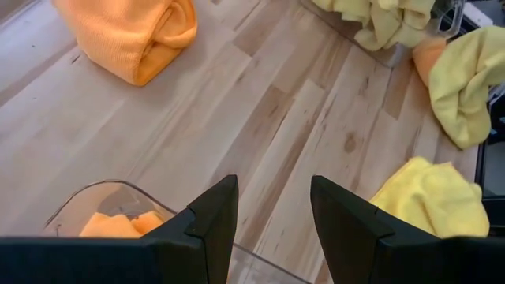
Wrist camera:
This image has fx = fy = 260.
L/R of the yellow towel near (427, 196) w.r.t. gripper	right
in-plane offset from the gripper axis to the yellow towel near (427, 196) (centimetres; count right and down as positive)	[22.7, 13.0]
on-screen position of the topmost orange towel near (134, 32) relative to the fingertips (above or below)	above
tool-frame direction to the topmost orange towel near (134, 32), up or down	up
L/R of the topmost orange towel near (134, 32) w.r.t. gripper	left
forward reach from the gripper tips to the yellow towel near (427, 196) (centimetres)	20.7
